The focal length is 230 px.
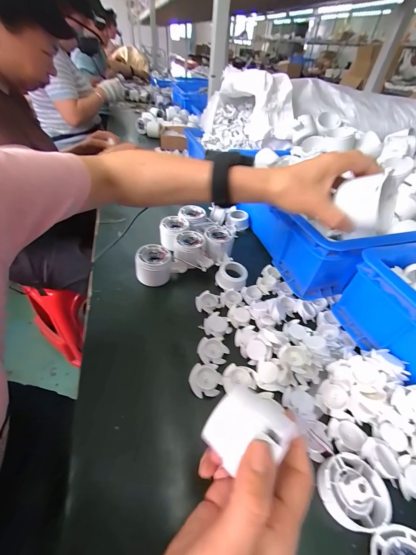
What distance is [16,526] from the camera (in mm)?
340

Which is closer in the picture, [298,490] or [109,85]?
[298,490]

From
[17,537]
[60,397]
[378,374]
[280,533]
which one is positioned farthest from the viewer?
[60,397]

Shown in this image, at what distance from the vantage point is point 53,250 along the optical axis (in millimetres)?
655

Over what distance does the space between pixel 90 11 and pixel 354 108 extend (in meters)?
1.171

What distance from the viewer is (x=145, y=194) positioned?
1.004 feet

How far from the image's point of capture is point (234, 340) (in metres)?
0.343

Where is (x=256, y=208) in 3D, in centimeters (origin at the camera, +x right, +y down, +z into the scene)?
(11.2, -15.7, 53.6)

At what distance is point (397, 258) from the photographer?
12.70 inches

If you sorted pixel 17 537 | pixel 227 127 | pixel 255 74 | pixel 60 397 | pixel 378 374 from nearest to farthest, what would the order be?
pixel 378 374 < pixel 17 537 < pixel 60 397 < pixel 255 74 < pixel 227 127

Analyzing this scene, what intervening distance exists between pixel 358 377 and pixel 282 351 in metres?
0.092

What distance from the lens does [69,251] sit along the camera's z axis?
659 millimetres

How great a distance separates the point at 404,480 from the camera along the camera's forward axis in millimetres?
237

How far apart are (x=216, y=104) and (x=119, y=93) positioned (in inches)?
25.46

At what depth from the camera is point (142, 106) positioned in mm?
1331

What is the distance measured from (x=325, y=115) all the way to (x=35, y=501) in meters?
0.971

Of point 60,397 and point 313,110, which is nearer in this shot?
point 60,397

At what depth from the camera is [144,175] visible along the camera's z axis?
293 millimetres

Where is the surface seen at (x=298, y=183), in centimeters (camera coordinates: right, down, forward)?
(9.6, -10.0, 24.9)

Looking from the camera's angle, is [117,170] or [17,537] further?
[17,537]

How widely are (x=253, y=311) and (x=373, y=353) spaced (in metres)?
0.162

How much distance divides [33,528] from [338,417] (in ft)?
1.518

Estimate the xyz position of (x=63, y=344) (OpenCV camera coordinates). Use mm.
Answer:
(-586, 271, 953)
